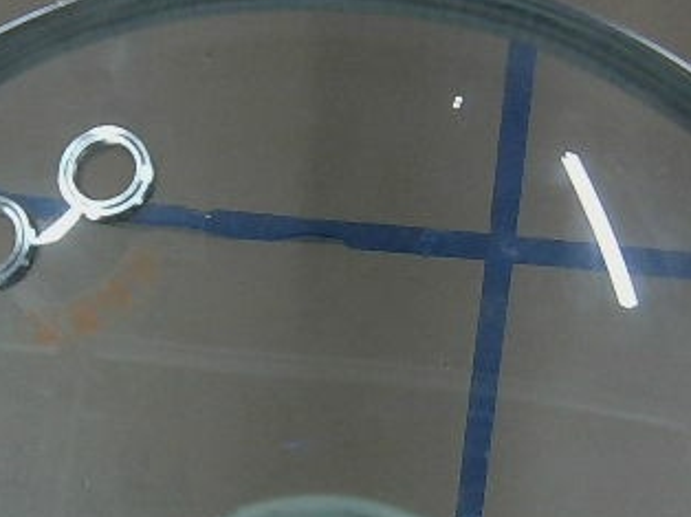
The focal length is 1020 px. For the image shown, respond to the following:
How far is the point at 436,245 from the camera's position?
0.368 metres

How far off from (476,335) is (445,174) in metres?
0.059

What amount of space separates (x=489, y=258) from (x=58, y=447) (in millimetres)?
170

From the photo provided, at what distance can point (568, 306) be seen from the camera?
37.2 cm

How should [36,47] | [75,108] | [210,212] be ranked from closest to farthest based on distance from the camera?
[36,47] → [75,108] → [210,212]

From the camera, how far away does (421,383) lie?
37.4cm

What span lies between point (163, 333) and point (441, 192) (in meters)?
0.110

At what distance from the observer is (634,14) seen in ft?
1.227

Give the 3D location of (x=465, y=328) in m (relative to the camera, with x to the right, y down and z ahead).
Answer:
(0.043, 0.026, 0.372)

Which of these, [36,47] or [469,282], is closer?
[36,47]

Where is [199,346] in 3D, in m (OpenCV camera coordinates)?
(-0.053, 0.032, 0.363)

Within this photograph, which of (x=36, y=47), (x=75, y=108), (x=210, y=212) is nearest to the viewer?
(x=36, y=47)

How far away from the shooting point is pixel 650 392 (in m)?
0.373

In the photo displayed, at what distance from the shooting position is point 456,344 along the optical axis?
1.223 ft

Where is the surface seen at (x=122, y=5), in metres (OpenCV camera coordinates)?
(-0.040, -0.045, 0.182)

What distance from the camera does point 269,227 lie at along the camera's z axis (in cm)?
36.2

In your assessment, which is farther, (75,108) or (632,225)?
(632,225)

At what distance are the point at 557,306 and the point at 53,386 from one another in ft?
0.599

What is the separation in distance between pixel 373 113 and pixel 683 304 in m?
0.128

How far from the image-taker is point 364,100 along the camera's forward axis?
35.7 centimetres

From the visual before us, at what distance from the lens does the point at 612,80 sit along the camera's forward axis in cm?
19.4

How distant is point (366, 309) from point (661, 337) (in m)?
0.104
